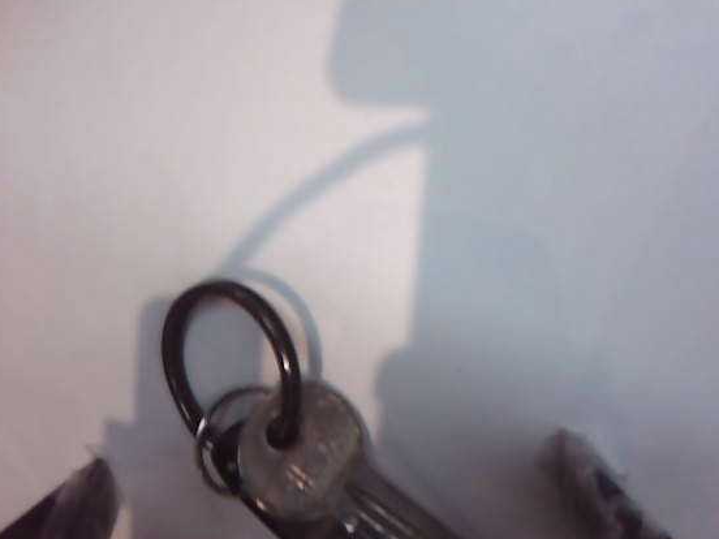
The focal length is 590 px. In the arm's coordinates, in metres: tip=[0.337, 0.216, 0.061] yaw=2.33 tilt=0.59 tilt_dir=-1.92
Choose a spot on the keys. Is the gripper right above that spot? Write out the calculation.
Keys: at (278, 439)
Going straight down, the gripper lands at: (374, 430)
Error right in the image ≈ -0.016 m
Error up in the image ≈ -0.001 m
Image right, in the arm's axes = (cos(yaw), sin(yaw)) = (cos(2.33), sin(2.33)) = (-0.688, 0.725)
Image up, in the arm's axes = (-sin(yaw), cos(yaw)) = (-0.725, -0.688)
Move = error right × image right + error up × image up = -0.016 × (-0.688, 0.725) + (-0.001) × (-0.725, -0.688) = (0.012, -0.011) m
Target = tip + move = (0.337, 0.216) + (0.012, -0.011) = (0.349, 0.205) m
Length of the move = √(0.012² + (-0.011)²) = 0.016 m
Lined up (within 0.02 m)? 0.016 < 0.02, so yes
